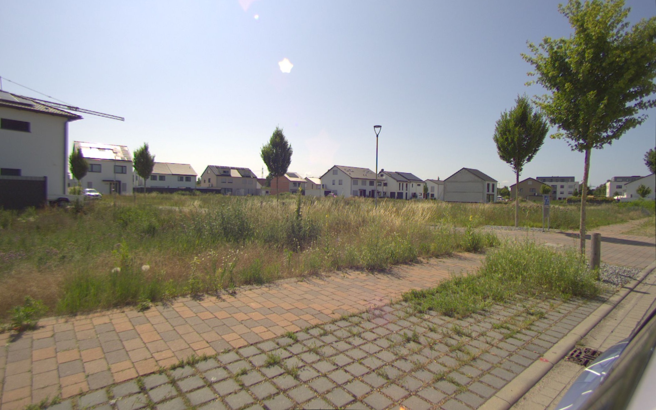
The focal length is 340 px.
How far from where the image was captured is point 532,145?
49.6 ft

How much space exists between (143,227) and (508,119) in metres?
17.6

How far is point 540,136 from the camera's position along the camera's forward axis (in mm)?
15173

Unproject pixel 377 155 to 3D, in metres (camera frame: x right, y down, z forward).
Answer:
(3.29, -2.69, 20.95)

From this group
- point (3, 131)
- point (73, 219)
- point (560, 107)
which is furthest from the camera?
point (3, 131)

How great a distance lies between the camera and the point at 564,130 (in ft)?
26.3

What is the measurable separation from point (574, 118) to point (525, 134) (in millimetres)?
8587

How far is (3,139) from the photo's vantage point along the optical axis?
21.1 meters

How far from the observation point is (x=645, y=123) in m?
7.15

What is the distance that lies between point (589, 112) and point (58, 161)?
2900 cm

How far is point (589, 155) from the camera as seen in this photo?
7.35m

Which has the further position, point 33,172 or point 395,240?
point 33,172

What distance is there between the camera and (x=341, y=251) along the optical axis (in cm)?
714

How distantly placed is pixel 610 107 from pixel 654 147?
21.3m

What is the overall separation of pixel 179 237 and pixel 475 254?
6.83 metres

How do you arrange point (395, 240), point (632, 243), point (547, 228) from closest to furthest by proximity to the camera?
point (395, 240), point (632, 243), point (547, 228)

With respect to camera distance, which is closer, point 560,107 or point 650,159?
point 560,107

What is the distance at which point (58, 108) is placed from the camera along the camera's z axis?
77.7ft

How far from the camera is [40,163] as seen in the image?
893 inches

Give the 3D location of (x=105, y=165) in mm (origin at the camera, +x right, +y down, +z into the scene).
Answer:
(-36017, -5642, 56019)

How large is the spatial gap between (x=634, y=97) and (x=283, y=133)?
2000 cm

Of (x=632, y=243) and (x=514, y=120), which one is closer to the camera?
(x=632, y=243)

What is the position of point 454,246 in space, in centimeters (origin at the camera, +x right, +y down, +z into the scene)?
(341, 114, 885)
